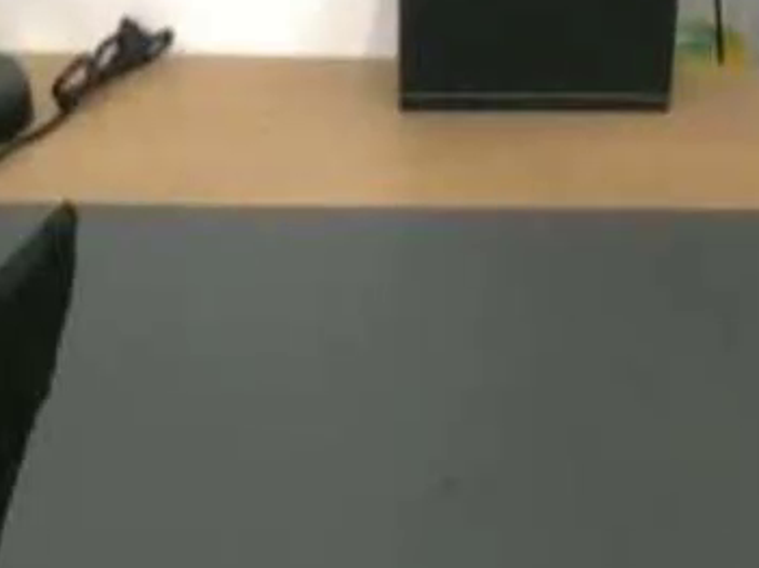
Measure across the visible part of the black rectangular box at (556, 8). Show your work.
True size: about 19.9 cm
Edge pixels: (398, 8), (675, 8)
Size in the image = 675 - 398 = 277 px
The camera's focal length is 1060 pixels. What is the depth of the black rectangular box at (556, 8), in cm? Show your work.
Depth = focal length * true size / size in the image = 1060 * 19.9 / 277 = 76.2 cm
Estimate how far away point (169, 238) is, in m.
0.605
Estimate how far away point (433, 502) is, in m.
0.422
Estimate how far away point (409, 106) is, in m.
0.782
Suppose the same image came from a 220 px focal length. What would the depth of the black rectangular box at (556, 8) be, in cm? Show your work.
Depth = focal length * true size / size in the image = 220 * 19.9 / 277 = 15.8 cm
